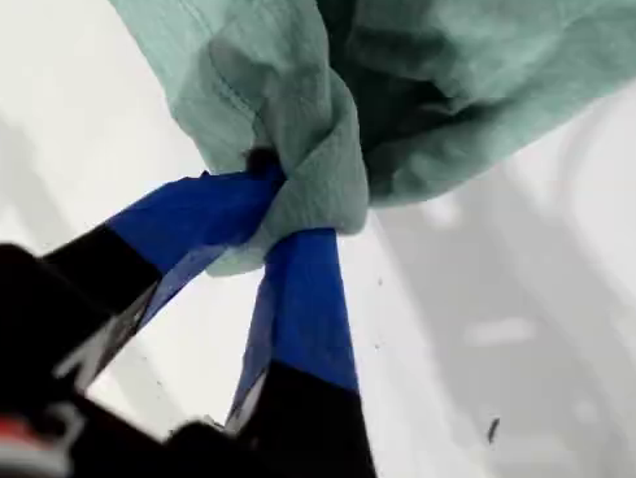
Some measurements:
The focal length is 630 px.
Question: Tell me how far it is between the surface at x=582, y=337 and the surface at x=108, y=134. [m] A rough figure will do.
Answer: 0.20 m.

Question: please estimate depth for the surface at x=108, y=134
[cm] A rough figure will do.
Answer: 27 cm.

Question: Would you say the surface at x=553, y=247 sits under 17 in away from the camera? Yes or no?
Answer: Yes.

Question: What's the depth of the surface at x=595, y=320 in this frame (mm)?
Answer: 207 mm.

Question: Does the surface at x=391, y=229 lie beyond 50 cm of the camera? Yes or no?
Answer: No.

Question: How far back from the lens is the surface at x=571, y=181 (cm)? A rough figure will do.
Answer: 19 cm.

